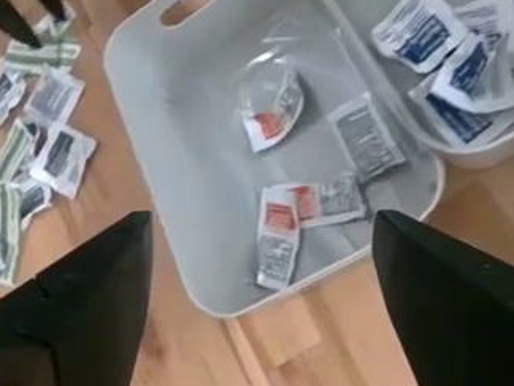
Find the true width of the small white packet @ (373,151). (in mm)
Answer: 29 mm or so.
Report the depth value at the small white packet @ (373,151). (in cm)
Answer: Roughly 30.8 cm.
